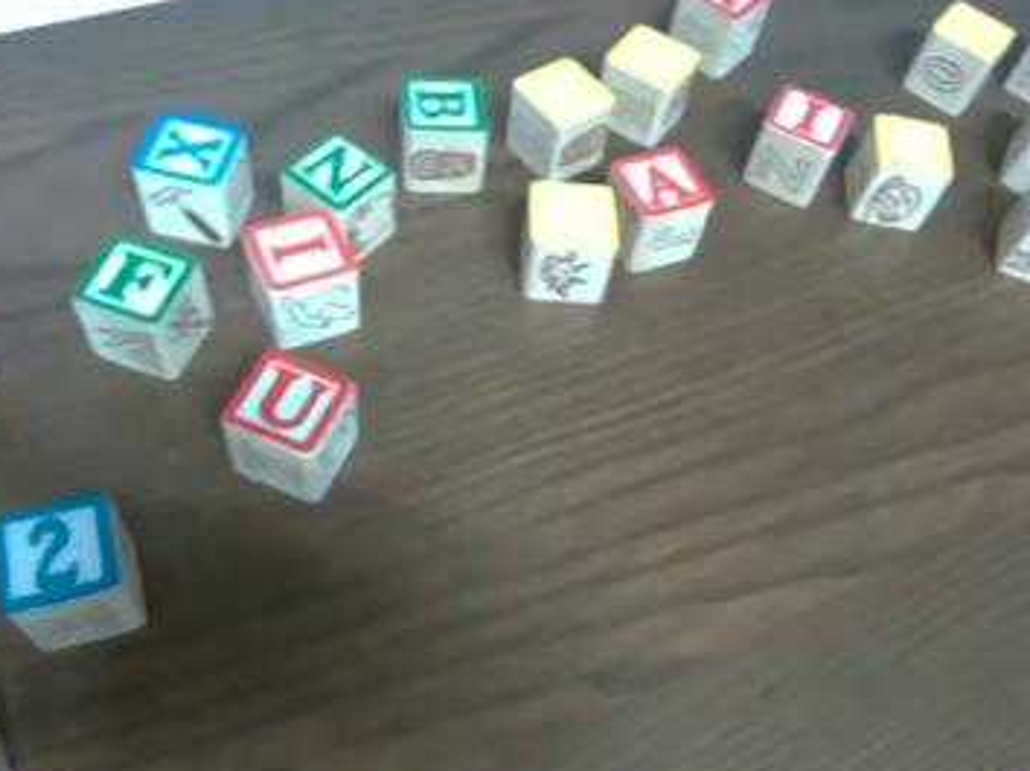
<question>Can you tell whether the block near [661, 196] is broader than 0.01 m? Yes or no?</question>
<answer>Yes</answer>
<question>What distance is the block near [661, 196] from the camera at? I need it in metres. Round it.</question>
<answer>Around 0.34 m</answer>
